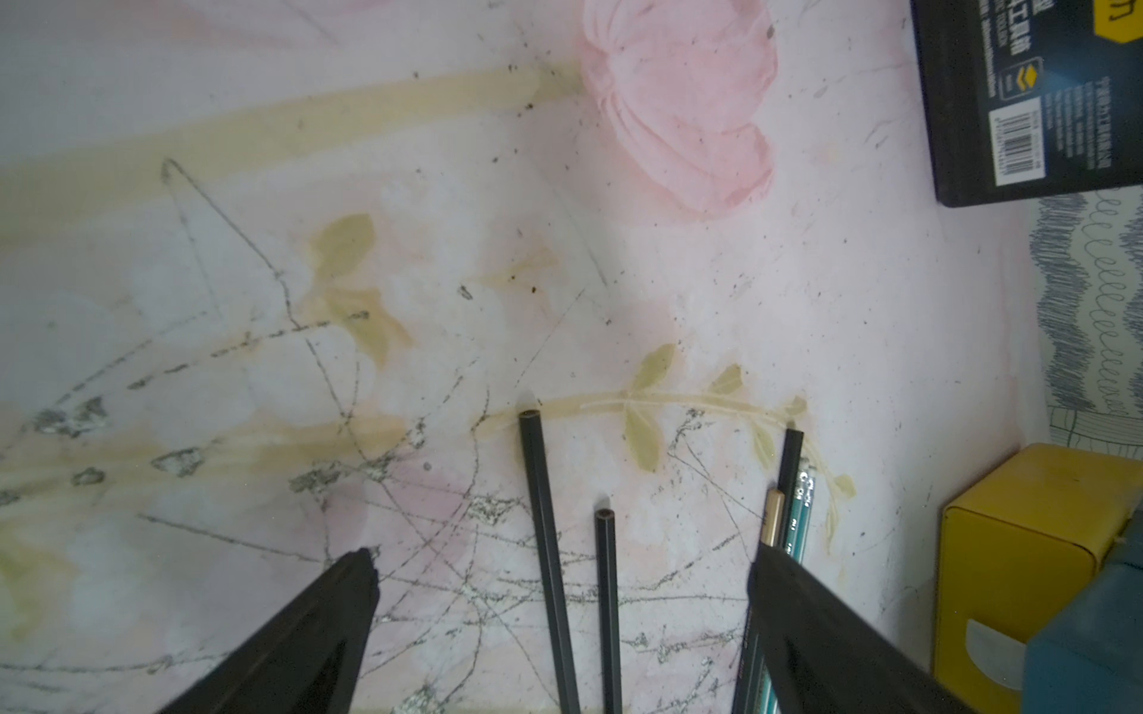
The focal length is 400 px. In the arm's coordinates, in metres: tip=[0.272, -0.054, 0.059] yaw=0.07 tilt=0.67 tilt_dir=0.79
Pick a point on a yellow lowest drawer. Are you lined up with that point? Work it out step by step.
Yellow lowest drawer: pixel (1030, 529)
Going straight down, the gripper lands at: (497, 505)
Offset right in the image ≈ 0.357 m
Offset up in the image ≈ -0.073 m
Image right, in the arm's axes = (cos(yaw), sin(yaw)) = (cos(0.07), sin(0.07)) = (0.998, 0.070)
Image up, in the arm's axes = (-sin(yaw), cos(yaw)) = (-0.070, 0.998)
Move = offset right × image right + offset up × image up = 0.357 × (0.998, 0.070) + (-0.073) × (-0.070, 0.998) = (0.361, -0.048) m
New position = tip + move = (0.272, -0.054) + (0.361, -0.048) = (0.633, -0.102) m
Length of the move = √(0.361² + (-0.048)²) = 0.364 m
Lined up (within 0.02 m)? 0.364 ≥ 0.02, so no
